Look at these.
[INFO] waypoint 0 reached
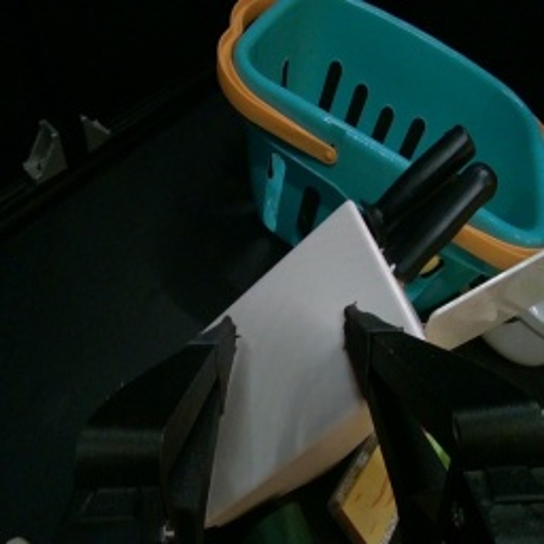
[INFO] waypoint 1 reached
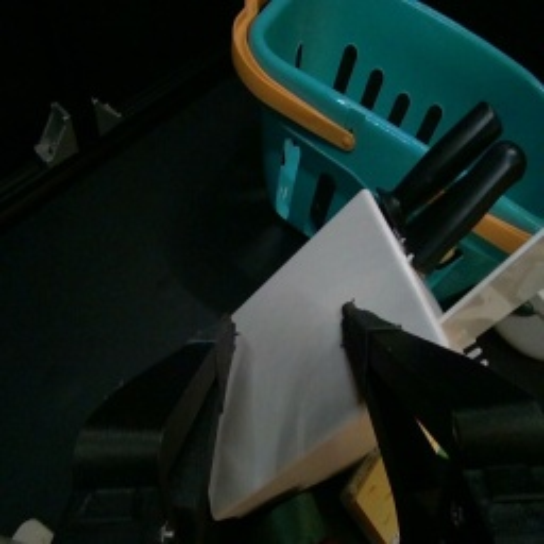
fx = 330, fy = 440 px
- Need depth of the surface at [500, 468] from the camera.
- 6.9 centimetres
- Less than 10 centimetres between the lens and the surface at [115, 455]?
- Yes
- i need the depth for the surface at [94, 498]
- 7.0 centimetres
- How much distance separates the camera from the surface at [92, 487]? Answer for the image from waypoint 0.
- 7.0 centimetres
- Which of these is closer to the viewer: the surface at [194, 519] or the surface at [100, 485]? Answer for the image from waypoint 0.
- The surface at [100, 485]
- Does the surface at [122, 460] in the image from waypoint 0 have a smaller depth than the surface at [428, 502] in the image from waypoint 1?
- Yes
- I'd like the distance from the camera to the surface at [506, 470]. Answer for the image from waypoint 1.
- 6.9 centimetres
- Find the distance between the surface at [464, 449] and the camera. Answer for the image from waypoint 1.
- 6.8 centimetres
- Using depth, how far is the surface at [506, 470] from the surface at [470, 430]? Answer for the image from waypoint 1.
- 1.0 centimetres
